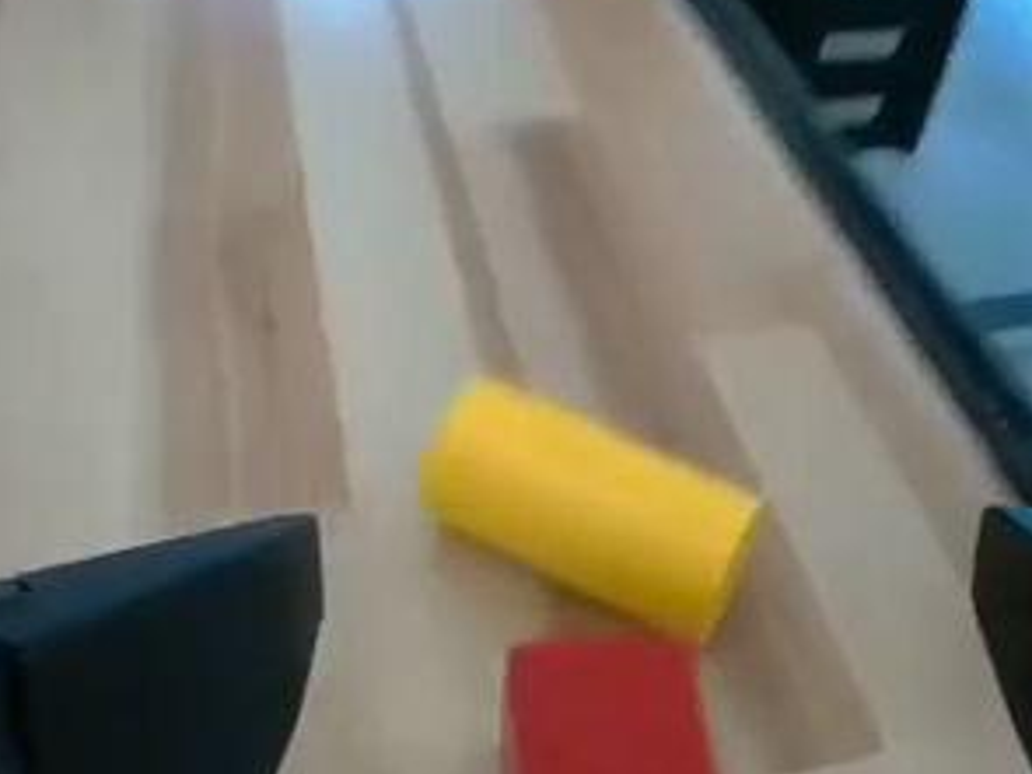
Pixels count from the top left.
Query: is the cylinder located at <589, 509> thinner than 0.5 inches across
Answer yes or no.
Result: no
Query: Seen from the camera, which is farther off, the cube located at <606, 754> or the cylinder located at <589, 509>? Tell me briefly.
Result: Probably the cylinder.
